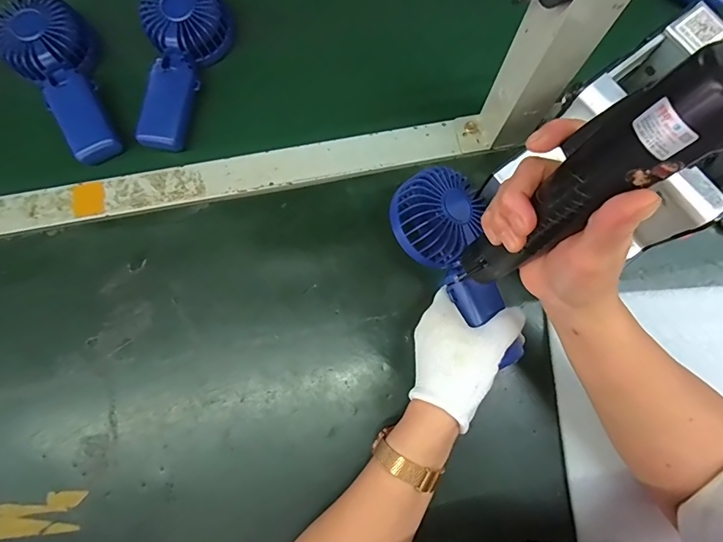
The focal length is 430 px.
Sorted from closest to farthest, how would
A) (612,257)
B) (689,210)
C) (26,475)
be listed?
(612,257) → (689,210) → (26,475)

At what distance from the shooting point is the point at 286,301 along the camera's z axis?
41.4 cm

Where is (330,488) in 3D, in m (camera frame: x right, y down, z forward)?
(-0.027, 0.192, 0.384)

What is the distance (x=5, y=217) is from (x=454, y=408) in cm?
45.4

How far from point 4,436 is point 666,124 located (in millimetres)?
529

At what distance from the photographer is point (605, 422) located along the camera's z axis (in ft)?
1.085

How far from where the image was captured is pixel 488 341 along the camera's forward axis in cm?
33.0

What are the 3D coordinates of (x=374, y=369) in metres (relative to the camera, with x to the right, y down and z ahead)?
(0.013, 0.092, 0.402)

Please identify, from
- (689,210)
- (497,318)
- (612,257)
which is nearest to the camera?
(612,257)

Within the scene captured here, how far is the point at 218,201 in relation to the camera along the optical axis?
428mm

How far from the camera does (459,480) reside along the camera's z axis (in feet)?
1.282

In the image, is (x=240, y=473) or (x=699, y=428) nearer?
(x=699, y=428)

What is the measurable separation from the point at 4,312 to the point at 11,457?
0.424 ft

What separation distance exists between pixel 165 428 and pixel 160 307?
0.355 ft

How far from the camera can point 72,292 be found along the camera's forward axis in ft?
1.357

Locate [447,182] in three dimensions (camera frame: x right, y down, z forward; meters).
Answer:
(0.075, -0.077, 0.368)

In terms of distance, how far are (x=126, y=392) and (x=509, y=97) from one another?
0.426m

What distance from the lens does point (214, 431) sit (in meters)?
0.394

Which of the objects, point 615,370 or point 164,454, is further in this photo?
point 164,454

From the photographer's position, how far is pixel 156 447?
39.0 cm

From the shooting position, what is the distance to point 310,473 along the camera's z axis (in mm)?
387

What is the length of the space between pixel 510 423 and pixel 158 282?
1.168ft

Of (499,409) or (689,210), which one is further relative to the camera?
(499,409)
